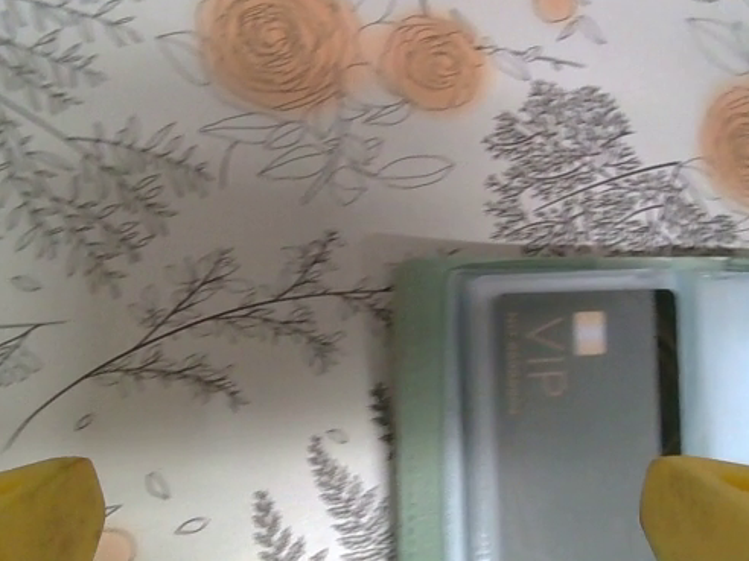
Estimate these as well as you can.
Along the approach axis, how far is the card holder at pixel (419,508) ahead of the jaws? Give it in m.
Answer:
0.038 m
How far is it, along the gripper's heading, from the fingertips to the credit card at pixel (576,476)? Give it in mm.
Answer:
42 mm
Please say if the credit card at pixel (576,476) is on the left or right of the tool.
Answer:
Right
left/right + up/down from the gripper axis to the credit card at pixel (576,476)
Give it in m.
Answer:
Right 0.047 m / down 0.042 m
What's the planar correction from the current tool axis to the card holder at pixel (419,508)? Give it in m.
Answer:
Right 0.007 m / down 0.049 m
